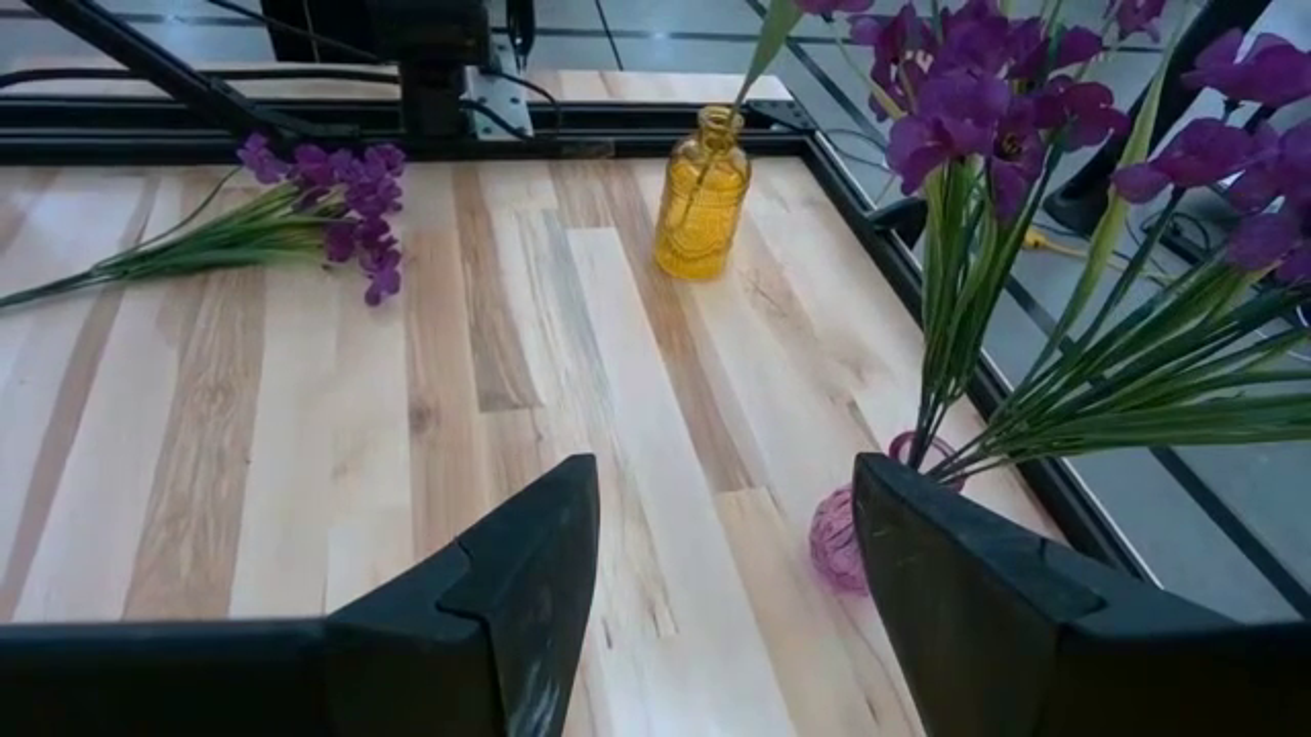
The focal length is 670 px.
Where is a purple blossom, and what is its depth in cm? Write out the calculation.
Pixel: (1209, 152)
Edges: (1174, 140), (1196, 187)
Span in the image = sqrt((1196 - 1174)^2 + (187 - 140)^2) = 52 px
Actual span ≈ 1.5 cm
Depth = focal length * actual span / span in the image = 670 * 1.5 / 52 = 19.3 cm
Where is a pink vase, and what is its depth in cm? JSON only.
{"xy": [834, 549], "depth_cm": 35.8}
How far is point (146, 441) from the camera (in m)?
0.378
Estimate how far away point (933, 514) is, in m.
0.081
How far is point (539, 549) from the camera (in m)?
0.073
